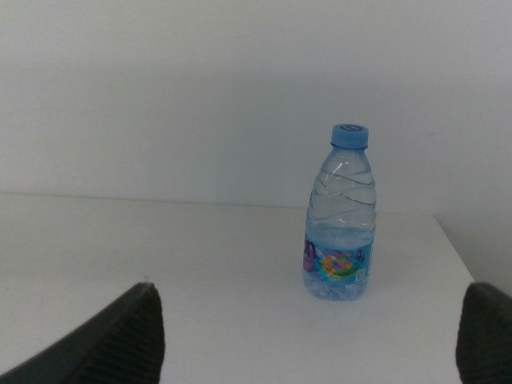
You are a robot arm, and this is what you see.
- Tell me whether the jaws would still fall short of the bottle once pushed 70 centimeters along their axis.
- No
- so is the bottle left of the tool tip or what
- No
